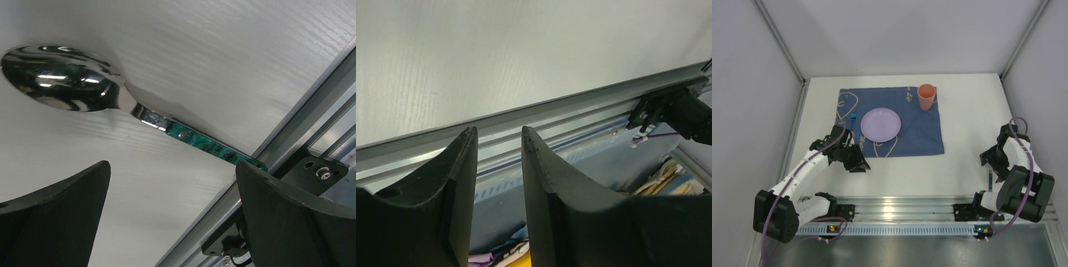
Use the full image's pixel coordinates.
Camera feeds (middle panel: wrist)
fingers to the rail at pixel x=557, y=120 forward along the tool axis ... 0.132 m
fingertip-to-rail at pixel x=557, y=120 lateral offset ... 0.069 m to the right
